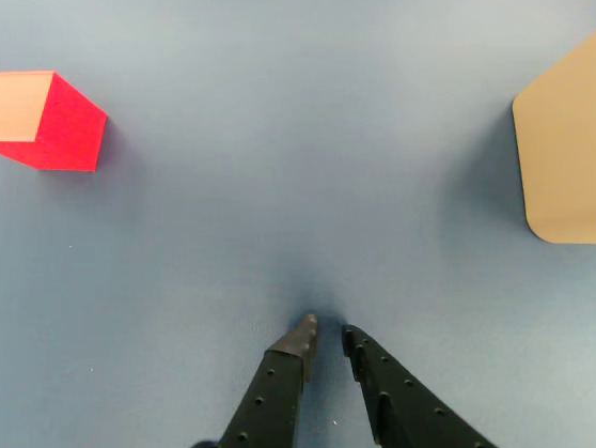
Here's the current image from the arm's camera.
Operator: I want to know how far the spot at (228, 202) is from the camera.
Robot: 13.7 cm
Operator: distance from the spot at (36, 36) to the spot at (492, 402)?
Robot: 31.8 cm
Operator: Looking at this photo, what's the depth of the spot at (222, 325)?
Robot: 12.8 cm
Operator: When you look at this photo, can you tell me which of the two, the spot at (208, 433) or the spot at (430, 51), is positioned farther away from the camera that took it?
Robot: the spot at (430, 51)
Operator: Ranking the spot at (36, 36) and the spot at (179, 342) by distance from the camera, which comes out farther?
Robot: the spot at (36, 36)
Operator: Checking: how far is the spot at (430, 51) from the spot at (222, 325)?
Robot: 18.6 cm
